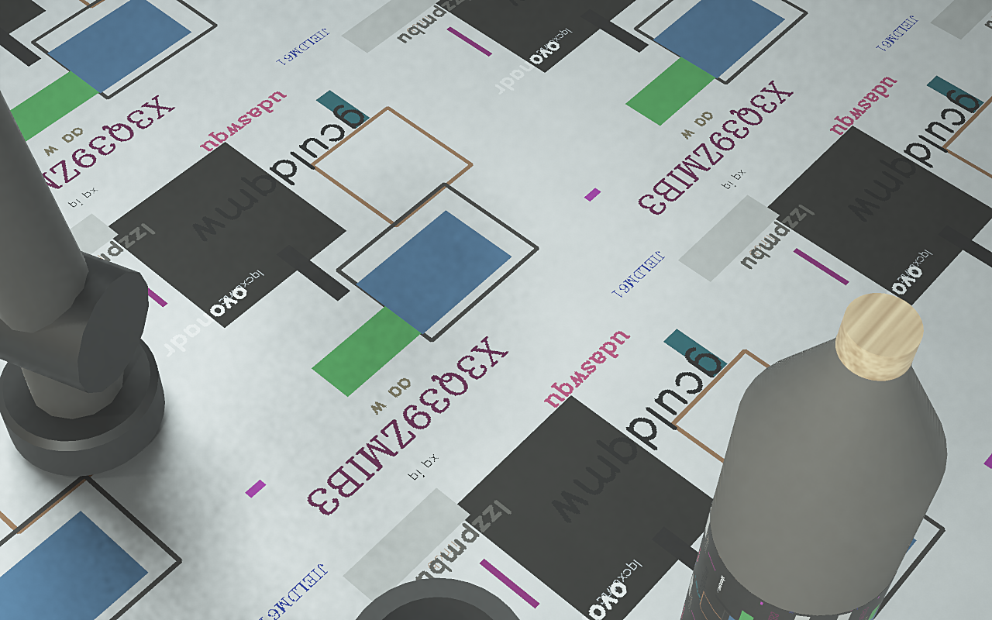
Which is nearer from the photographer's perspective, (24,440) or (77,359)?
(77,359)

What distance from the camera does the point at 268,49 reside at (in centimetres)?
111.2

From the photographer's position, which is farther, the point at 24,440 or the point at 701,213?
the point at 701,213

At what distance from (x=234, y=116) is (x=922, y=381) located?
0.489m

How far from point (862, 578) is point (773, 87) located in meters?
0.519

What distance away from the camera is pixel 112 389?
88.2cm

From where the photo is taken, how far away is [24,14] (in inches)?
44.35

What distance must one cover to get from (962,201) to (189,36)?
55.1 centimetres

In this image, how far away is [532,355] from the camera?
3.140 ft

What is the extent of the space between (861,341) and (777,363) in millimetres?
80

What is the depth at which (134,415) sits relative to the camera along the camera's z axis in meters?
0.883

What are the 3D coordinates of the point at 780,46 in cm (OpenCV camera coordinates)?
(20.6, -19.1, 112.9)

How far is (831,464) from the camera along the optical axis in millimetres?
615

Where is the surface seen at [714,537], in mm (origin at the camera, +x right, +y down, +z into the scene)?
(99, 103, 704)

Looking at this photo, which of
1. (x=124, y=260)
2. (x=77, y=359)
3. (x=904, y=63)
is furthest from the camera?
(x=904, y=63)

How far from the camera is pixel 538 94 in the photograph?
1092 mm

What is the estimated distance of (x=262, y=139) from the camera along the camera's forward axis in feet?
3.474

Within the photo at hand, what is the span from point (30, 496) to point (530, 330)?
0.312 meters

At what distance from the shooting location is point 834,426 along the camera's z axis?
60.9 centimetres

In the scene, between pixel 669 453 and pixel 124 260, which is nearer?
pixel 669 453

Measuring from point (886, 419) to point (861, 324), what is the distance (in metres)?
0.043

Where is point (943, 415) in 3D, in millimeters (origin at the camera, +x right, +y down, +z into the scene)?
(269, 63, 939)

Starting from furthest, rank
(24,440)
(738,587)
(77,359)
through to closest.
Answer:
1. (24,440)
2. (77,359)
3. (738,587)
